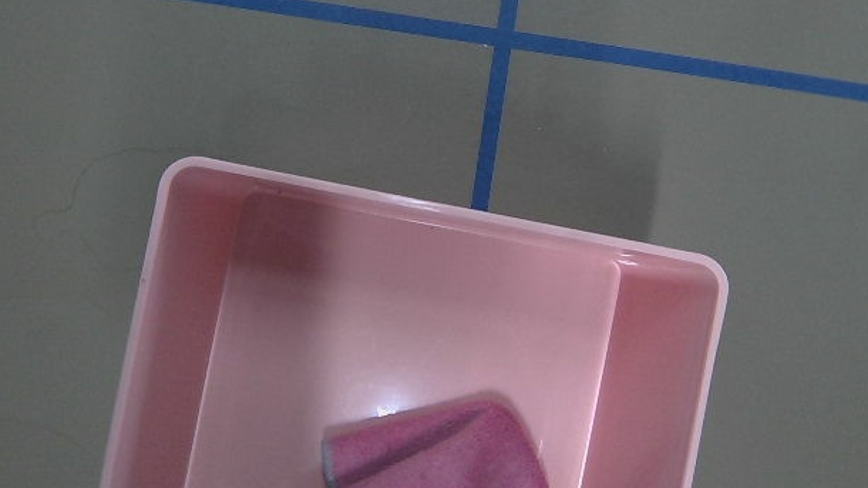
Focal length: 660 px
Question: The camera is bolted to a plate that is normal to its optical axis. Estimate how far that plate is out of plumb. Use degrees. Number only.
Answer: 85

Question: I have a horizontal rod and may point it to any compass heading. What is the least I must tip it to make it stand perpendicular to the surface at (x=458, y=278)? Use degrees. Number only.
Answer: 90

